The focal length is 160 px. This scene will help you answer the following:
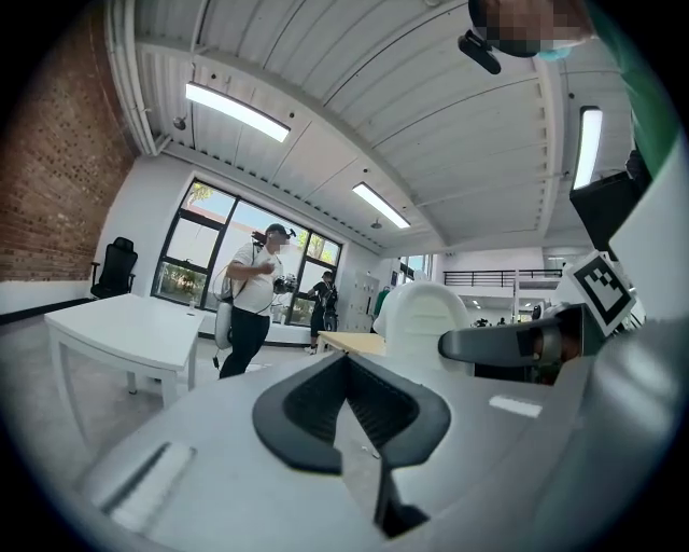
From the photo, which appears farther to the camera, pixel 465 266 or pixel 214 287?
pixel 465 266

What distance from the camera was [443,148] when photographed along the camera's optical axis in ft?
4.367

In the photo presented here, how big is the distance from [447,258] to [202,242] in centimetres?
752.4

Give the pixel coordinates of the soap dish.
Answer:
(425,318)

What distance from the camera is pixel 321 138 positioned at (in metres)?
1.585

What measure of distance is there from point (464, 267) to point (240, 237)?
6979 millimetres

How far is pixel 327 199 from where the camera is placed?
9.444 ft

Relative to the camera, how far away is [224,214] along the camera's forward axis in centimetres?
248.5

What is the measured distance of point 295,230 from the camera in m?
3.412

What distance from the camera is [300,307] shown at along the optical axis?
3466 millimetres

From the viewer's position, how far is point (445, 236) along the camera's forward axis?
3.021 m

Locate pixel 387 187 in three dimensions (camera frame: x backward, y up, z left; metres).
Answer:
(-2.197, 1.309, -0.668)

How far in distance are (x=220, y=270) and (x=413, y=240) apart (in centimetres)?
412.9

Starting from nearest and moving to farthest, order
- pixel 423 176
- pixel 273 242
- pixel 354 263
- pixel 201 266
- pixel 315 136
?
pixel 273 242 < pixel 315 136 < pixel 423 176 < pixel 201 266 < pixel 354 263

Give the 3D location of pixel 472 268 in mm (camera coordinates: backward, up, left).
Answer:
(-5045, 226, -4776)

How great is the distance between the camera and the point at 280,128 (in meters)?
1.184

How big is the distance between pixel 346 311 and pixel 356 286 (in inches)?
22.65

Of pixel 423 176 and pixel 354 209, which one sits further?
pixel 354 209
